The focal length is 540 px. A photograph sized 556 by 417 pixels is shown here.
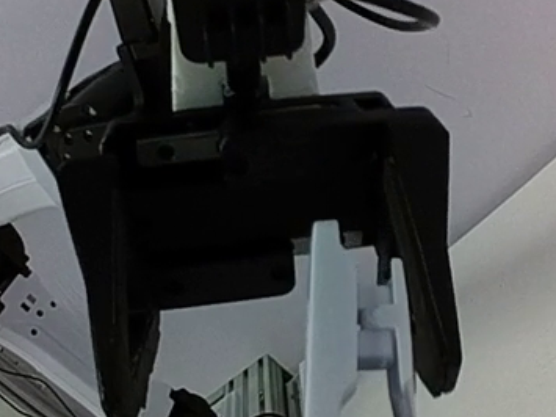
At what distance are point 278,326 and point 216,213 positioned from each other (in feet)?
1.792

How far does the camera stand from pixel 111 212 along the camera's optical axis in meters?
0.143

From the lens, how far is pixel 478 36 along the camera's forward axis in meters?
0.580

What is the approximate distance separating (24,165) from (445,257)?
25.9 centimetres

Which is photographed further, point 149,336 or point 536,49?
point 536,49

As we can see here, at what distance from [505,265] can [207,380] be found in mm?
437

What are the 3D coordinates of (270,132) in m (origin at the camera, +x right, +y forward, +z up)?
(-0.002, 0.166, 0.023)

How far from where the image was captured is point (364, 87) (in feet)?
1.953

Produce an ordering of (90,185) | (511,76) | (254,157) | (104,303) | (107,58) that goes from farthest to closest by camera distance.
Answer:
(511,76) > (107,58) > (254,157) > (90,185) > (104,303)

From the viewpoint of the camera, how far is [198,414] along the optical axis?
0.517m

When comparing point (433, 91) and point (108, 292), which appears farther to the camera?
point (433, 91)

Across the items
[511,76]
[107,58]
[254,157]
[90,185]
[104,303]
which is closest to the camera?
[104,303]

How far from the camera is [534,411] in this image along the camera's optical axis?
383mm

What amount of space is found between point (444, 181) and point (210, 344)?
2.019 ft

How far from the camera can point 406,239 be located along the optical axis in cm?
14.1

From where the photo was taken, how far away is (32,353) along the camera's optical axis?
426 millimetres

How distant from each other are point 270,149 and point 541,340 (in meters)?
0.379

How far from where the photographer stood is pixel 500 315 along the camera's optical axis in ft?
1.624

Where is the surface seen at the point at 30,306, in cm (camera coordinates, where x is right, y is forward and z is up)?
(-21.9, 43.7, -8.5)

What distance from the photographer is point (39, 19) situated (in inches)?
21.27

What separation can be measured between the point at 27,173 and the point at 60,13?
319 millimetres

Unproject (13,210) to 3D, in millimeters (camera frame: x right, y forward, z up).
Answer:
(-178, 333, -1)

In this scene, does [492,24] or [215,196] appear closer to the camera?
[215,196]
